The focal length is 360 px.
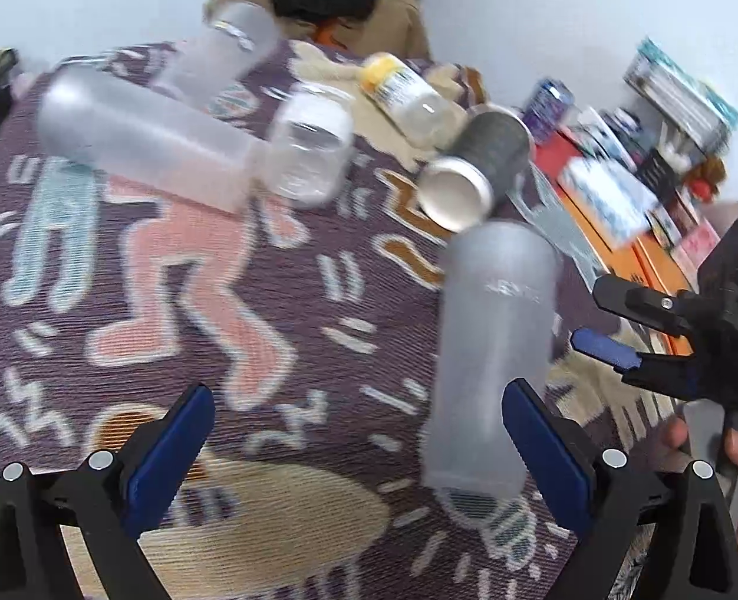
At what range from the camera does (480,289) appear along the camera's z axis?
19.9cm

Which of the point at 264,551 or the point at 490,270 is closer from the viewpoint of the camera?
the point at 264,551

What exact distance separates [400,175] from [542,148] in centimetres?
36.1

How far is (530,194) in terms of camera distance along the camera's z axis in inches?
15.98

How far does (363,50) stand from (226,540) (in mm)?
917

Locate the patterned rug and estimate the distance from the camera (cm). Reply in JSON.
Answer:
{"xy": [180, 282], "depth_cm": 20.5}

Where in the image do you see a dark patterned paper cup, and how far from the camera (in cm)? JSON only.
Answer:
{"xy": [480, 163], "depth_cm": 27.2}

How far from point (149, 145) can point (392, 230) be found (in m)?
0.199

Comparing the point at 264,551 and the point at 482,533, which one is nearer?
the point at 264,551

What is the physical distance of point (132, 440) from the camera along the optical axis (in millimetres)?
72

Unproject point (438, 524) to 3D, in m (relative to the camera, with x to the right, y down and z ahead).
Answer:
(0.041, 0.129, 0.177)

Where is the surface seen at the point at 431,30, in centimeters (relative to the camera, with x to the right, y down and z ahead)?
(30.3, -123.3, 131.7)

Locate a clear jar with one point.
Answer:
(309,140)

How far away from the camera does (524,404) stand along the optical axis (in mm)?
99

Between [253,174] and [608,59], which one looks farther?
[608,59]

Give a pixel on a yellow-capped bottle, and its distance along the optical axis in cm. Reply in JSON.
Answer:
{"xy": [404, 92], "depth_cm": 34.5}

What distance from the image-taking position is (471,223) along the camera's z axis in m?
0.291

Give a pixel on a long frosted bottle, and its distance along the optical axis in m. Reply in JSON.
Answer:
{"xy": [138, 134], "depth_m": 0.198}

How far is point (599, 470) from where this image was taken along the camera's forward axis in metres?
0.066

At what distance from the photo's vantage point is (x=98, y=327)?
17.1 cm

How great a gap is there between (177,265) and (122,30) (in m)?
1.613

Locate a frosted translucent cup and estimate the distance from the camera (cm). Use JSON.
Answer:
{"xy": [493, 352], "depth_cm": 19.3}

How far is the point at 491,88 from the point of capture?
3.738 ft
